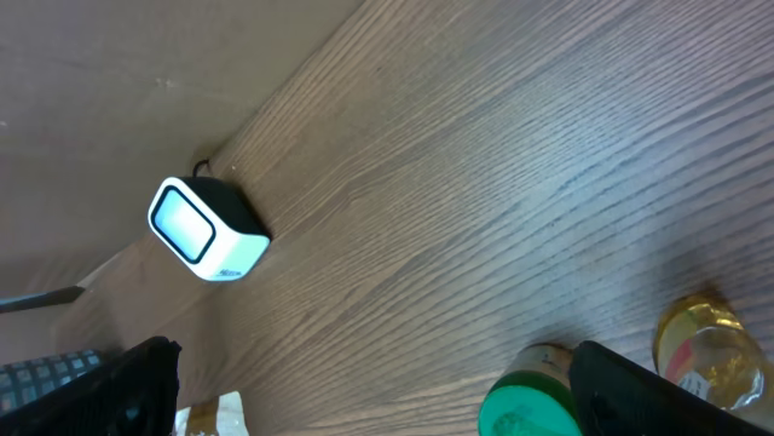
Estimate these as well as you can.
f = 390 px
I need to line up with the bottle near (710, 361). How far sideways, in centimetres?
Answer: right: 16.6 cm
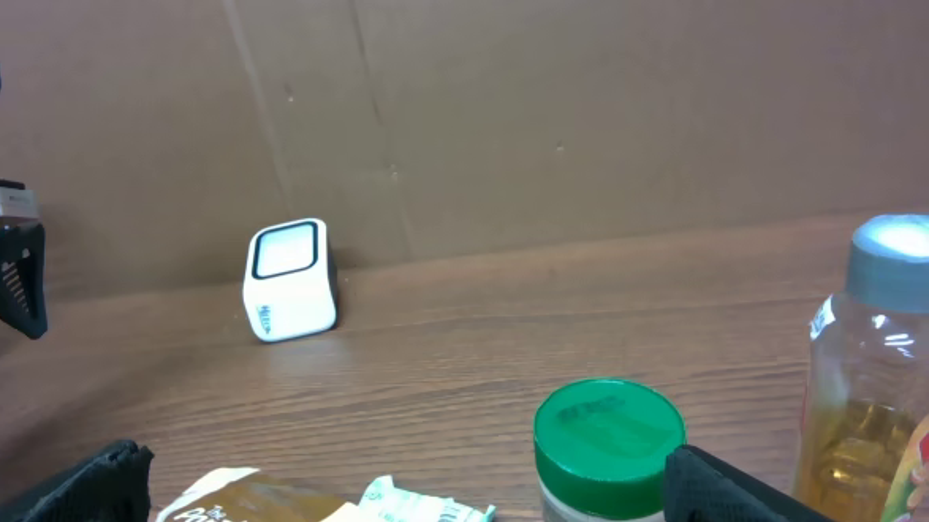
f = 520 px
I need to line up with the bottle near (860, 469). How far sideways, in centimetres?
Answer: right: 17.3 cm
